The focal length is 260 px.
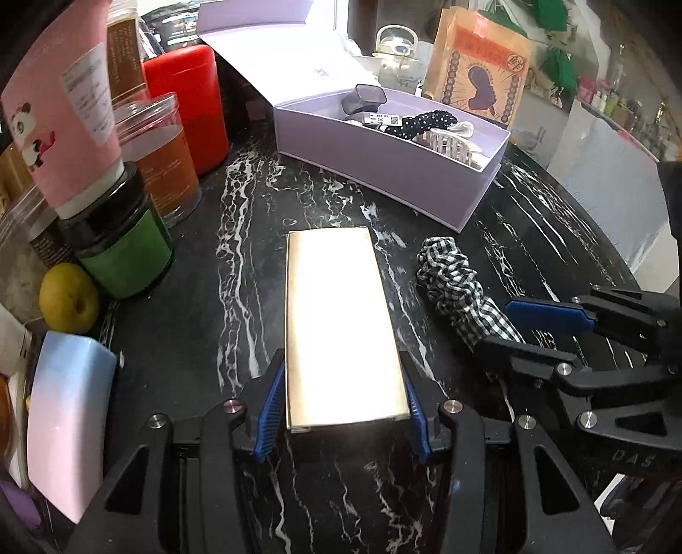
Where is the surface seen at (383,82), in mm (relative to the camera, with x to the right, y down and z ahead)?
(87, -410, 397)

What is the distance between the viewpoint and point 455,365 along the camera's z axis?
0.135 m

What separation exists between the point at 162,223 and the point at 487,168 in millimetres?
260

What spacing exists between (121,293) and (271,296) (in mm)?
115

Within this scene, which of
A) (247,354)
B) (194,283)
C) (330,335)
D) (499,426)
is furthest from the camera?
(194,283)

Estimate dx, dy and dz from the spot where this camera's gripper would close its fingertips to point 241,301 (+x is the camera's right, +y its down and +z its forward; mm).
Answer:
(-61, -26, 24)

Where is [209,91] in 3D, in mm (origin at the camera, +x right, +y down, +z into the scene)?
(-135, -204, 188)

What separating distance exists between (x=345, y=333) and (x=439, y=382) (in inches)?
2.67

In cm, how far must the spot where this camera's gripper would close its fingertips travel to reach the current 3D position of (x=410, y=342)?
4.2

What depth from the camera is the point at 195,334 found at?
13.9 cm

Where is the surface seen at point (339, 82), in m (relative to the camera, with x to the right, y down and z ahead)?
(0.000, -0.291, 0.286)

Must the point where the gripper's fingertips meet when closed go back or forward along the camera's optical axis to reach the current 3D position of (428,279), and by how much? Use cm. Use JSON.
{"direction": "forward", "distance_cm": 2.2}

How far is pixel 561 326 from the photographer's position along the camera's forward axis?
0.355 ft

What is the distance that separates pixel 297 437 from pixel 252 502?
4.3cm

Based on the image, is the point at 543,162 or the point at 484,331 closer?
the point at 484,331

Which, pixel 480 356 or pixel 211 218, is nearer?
pixel 480 356

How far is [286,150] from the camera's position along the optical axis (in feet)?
0.876

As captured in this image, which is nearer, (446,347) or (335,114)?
(446,347)

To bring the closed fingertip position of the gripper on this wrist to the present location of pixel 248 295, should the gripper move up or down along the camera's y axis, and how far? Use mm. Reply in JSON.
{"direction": "up", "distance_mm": 30}

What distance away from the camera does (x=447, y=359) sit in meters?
0.137

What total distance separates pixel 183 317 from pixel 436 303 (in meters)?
0.159

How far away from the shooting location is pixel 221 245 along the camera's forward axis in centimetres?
18.3

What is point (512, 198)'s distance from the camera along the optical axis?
0.822 ft

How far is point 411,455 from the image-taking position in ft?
0.348

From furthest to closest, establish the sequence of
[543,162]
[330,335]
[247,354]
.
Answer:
[543,162] → [247,354] → [330,335]

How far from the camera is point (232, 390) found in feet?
0.400

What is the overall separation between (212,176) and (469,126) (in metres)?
0.316
